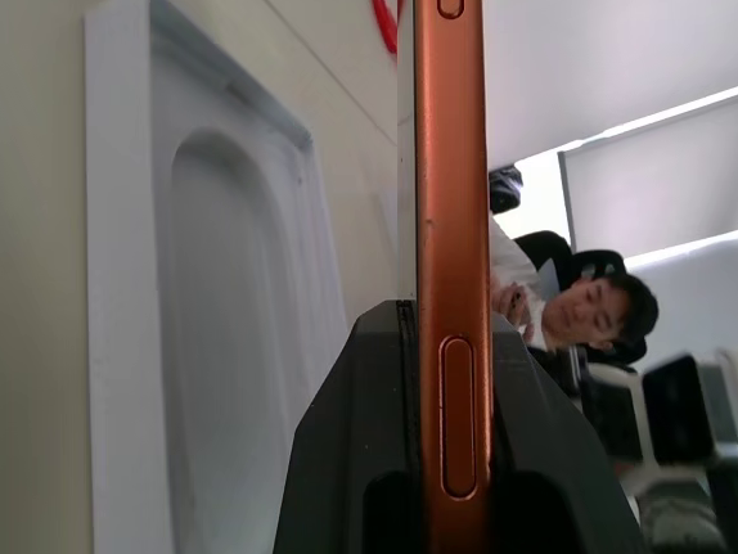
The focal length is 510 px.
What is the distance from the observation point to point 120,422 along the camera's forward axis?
0.11 metres

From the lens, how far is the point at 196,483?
4.83 inches

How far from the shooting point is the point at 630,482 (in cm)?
23.2

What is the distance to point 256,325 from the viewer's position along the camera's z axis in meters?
0.17

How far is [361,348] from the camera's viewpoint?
0.249ft

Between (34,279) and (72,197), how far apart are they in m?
0.02

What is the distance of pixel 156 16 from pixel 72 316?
102mm

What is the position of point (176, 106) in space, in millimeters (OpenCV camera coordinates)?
(-61, -54, 161)

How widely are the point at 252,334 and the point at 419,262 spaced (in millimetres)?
116

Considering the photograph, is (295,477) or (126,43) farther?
(126,43)

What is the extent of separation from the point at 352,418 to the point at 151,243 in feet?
0.28

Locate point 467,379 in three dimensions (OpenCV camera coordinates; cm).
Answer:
(1.2, 1.2, 6.1)

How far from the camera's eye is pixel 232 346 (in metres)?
0.15

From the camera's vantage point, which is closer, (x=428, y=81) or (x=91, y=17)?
(x=428, y=81)

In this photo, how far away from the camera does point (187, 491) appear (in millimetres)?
119

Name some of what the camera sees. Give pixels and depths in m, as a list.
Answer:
- phone (451,154): 0.065 m
- seated person (597,320): 1.065 m

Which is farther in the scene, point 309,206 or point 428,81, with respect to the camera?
point 309,206

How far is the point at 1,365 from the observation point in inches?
3.63
